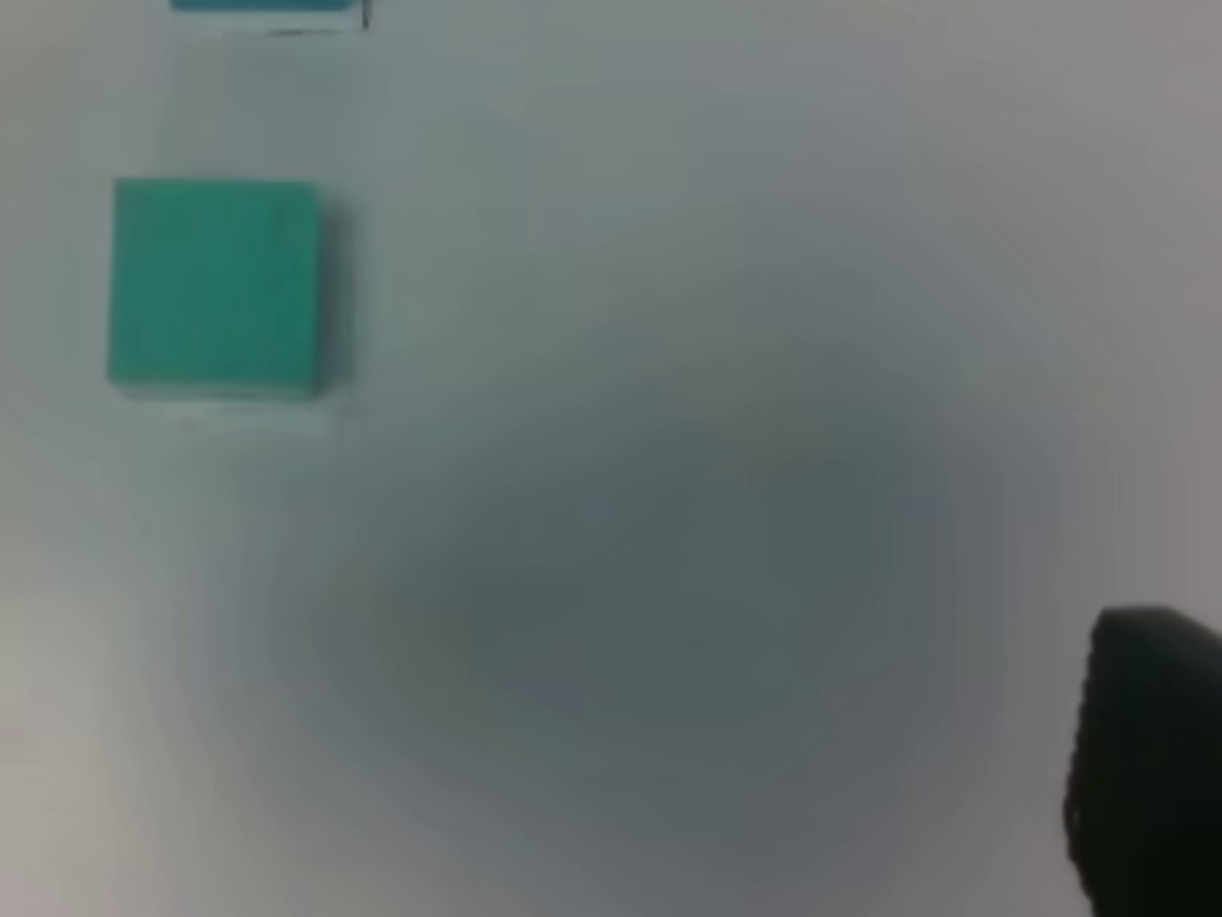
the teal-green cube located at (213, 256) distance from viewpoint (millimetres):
296
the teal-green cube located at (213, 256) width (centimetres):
3.9
